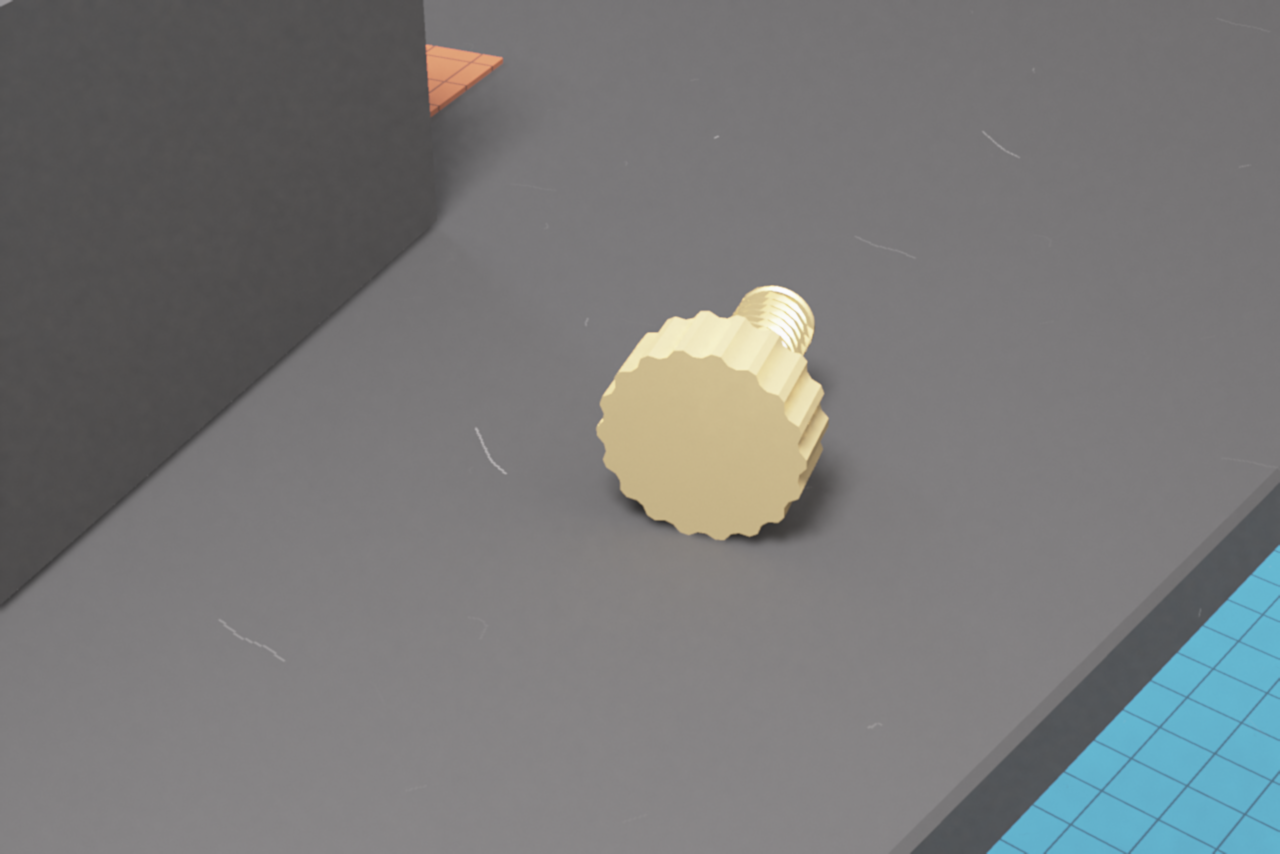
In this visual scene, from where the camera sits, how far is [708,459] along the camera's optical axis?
410 millimetres

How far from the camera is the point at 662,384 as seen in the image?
40.4 cm

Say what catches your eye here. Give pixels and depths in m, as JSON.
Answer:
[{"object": "bolt", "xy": [718, 417], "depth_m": 0.403}]

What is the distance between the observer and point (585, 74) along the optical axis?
0.650 meters

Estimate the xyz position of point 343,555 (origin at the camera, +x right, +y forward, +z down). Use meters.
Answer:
(-0.065, 0.416, 0.028)

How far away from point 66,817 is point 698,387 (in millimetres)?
153

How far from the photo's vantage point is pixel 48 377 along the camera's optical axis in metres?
0.397

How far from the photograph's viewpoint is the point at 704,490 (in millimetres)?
415

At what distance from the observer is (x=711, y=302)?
51.3 cm

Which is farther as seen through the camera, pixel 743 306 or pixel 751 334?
pixel 743 306

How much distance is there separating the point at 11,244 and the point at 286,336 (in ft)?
0.375

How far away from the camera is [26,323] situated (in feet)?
1.267

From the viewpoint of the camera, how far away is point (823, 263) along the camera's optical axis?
533 mm

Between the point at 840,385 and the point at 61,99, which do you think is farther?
the point at 840,385

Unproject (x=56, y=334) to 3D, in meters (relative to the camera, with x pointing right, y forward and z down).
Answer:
(-0.123, 0.396, -0.019)

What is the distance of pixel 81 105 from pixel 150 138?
26 millimetres

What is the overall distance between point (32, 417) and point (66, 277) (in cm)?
3.0

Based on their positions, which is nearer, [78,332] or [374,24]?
[78,332]
